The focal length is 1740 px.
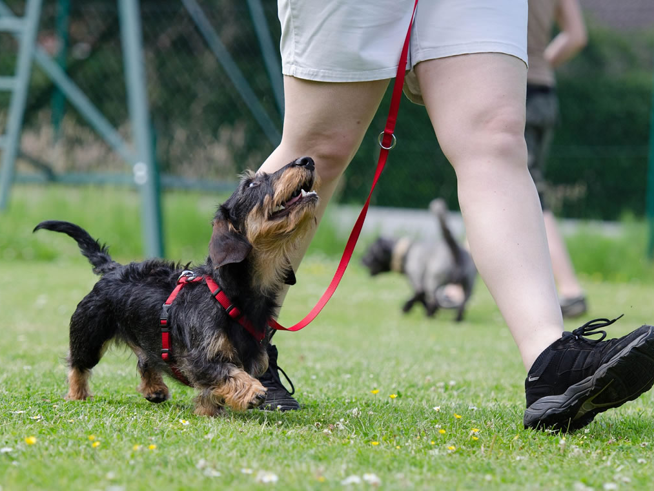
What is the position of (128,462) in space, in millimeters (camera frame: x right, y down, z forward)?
(-550, 602, 4828)

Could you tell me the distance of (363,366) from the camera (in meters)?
9.32

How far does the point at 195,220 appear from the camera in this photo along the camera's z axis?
75.6 feet

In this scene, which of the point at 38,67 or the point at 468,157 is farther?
the point at 38,67

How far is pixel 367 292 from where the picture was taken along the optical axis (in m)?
17.8

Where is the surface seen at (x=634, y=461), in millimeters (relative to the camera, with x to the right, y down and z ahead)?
(922, 648, 5214)

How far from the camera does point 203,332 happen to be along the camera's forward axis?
6469mm

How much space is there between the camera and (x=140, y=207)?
2300 centimetres

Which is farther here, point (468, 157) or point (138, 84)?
point (138, 84)

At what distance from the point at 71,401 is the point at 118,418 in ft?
2.38

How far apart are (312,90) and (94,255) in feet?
5.40

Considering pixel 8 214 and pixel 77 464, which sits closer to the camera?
pixel 77 464

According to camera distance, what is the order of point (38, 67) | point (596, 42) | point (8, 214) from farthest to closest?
point (596, 42)
point (38, 67)
point (8, 214)

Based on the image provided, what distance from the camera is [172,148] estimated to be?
1083 inches

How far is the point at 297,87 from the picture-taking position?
6594 millimetres

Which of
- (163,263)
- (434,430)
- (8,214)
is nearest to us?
(434,430)

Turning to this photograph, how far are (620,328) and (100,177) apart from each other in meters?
10.3

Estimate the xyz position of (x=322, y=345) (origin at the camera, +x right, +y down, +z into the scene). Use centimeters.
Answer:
(-3, 62, 1080)

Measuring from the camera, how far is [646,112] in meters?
30.1

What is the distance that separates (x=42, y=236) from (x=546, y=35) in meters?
10.5

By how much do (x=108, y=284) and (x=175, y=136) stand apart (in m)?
20.6

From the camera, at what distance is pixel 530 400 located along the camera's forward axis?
5984 millimetres

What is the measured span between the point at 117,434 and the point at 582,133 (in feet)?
83.2
